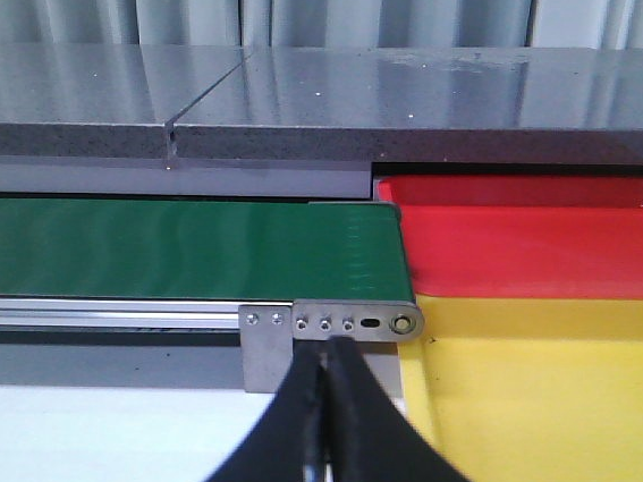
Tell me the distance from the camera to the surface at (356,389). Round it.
~9cm.
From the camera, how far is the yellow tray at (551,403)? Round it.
~36cm.
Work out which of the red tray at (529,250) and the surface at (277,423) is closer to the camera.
The surface at (277,423).
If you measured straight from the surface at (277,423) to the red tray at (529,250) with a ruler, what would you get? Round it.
~50cm.
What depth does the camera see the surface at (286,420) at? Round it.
~8cm.
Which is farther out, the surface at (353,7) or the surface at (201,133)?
The surface at (353,7).
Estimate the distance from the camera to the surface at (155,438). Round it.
~34cm.
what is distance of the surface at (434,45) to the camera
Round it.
~118cm.
